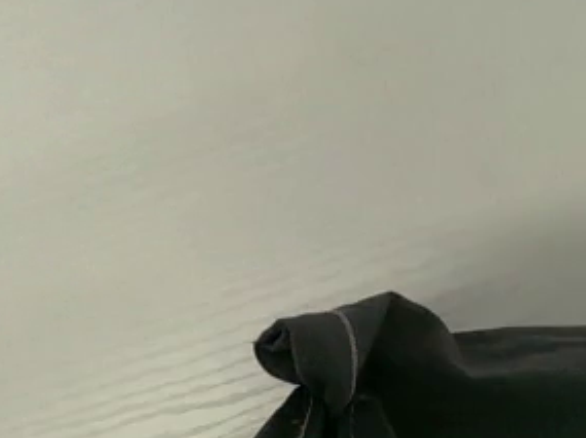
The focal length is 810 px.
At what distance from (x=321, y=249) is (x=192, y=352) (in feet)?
0.175

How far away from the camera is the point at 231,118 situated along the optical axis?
279 mm

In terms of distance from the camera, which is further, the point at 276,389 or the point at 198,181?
the point at 198,181

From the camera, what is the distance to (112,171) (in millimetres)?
278

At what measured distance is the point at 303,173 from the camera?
0.272m

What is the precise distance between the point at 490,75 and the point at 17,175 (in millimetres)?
163

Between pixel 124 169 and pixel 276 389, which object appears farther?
pixel 124 169

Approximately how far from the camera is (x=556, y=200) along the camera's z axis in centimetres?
26.0

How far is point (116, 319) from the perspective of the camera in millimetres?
265

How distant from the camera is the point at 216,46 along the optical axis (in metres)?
0.286

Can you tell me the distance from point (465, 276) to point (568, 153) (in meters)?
0.055

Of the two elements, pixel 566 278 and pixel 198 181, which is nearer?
pixel 566 278

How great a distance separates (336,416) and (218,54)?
0.608 feet

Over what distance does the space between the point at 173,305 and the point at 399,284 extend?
0.242 ft

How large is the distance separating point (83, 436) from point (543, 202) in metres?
0.167

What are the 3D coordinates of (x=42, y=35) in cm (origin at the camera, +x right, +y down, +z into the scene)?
(-8.5, -6.2, 29.2)

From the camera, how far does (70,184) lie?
10.96 inches

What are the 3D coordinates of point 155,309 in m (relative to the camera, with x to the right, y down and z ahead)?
(-0.044, 0.030, 0.265)

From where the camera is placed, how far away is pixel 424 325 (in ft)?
0.591

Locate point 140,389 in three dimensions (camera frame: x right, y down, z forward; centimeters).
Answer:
(-4.8, 5.5, 25.8)

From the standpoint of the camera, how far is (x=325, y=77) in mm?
280
